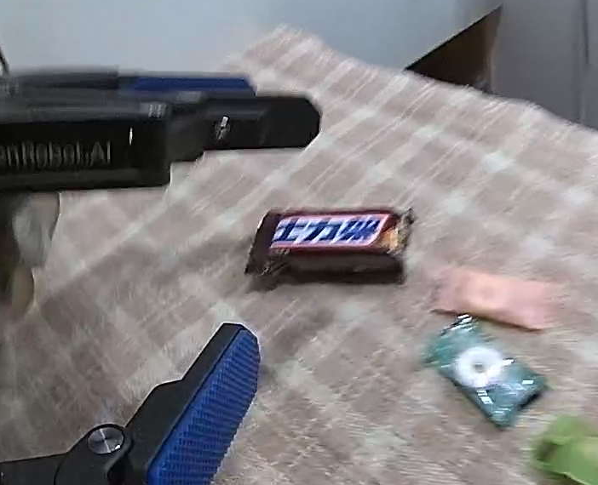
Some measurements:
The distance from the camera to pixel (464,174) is 258 millimeters.
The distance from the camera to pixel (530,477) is 154 millimeters.
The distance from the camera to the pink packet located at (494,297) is 201 millimeters.
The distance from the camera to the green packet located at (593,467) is 144 millimeters.
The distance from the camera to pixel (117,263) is 278 millimeters.
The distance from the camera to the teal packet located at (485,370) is 182 millimeters.
